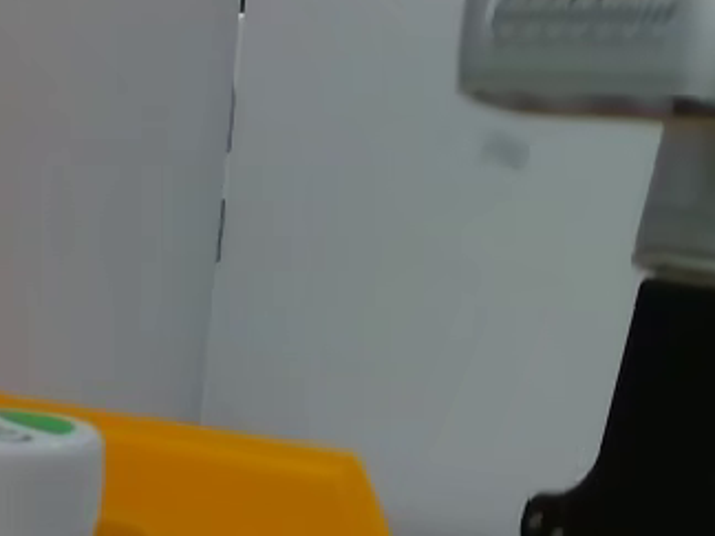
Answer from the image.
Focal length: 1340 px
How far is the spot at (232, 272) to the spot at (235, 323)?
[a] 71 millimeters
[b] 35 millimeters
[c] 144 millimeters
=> b
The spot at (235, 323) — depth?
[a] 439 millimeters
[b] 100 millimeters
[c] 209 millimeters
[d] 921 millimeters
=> d
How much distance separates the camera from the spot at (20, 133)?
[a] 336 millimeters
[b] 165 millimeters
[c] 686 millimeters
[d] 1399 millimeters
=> c
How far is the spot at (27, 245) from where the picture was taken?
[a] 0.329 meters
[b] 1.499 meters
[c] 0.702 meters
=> c
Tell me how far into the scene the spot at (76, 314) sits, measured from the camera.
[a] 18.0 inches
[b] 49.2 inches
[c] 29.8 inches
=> c
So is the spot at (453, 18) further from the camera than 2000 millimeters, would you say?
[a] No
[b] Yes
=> a
